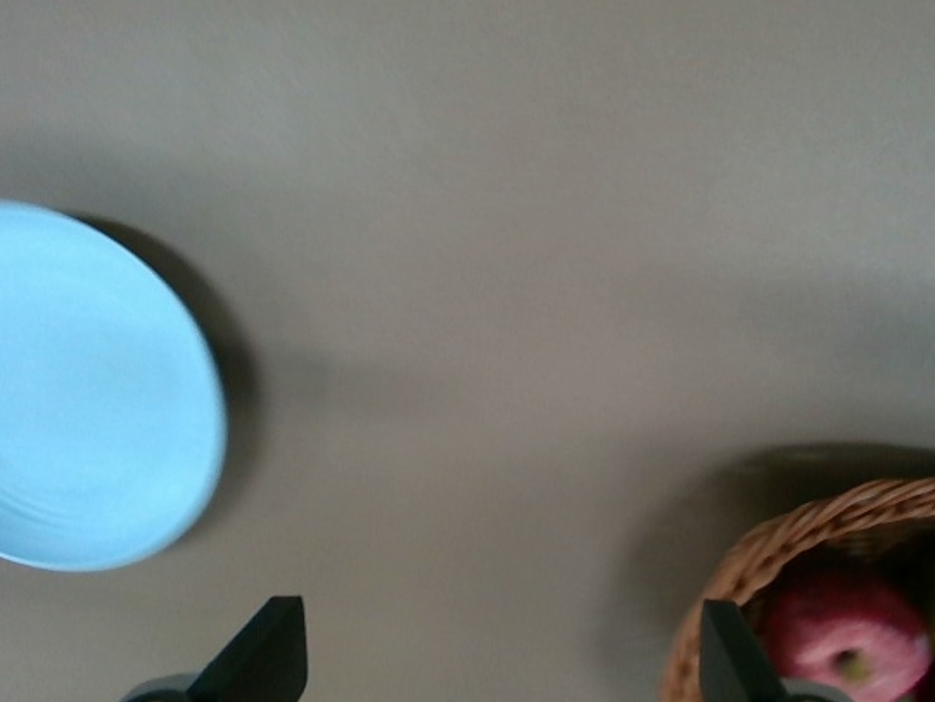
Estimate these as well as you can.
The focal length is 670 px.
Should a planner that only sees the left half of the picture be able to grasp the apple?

no

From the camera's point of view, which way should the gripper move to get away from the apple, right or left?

left

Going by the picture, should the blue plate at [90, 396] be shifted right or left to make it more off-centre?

left

